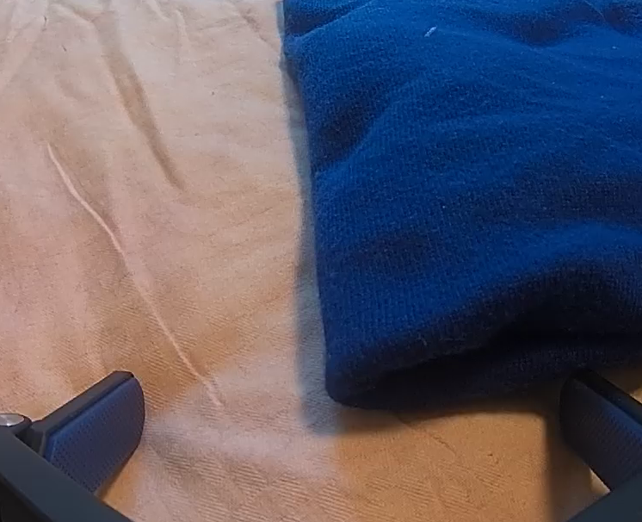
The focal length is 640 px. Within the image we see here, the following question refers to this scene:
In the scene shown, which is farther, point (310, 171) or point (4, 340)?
point (310, 171)

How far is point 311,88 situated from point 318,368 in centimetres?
11.4

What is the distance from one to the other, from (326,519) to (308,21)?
233 mm

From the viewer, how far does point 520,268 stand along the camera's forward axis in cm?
13.6

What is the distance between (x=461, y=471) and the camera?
13.5cm

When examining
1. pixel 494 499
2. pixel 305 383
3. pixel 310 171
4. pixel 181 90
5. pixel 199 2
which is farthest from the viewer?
pixel 199 2

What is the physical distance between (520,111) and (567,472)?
10.6cm

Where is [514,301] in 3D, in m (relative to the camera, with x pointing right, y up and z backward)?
(0.041, -0.009, -0.135)

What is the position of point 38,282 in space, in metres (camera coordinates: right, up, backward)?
(-0.085, -0.007, -0.182)

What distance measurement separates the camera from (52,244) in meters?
0.20

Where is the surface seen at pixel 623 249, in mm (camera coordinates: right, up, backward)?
(72, 2, -142)

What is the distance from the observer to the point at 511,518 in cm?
12.6

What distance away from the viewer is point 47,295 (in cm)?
17.9

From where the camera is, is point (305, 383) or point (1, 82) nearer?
point (305, 383)

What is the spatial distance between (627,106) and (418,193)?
0.09m

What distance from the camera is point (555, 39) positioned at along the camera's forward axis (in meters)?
0.27

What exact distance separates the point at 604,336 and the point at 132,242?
138 mm

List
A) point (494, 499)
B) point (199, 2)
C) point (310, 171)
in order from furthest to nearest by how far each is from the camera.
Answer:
point (199, 2) > point (310, 171) > point (494, 499)

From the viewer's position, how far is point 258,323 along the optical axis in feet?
0.56

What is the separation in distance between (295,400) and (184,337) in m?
0.04

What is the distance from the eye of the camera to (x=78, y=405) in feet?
0.40

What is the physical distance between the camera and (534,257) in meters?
0.14

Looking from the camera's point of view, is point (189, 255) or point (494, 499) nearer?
point (494, 499)
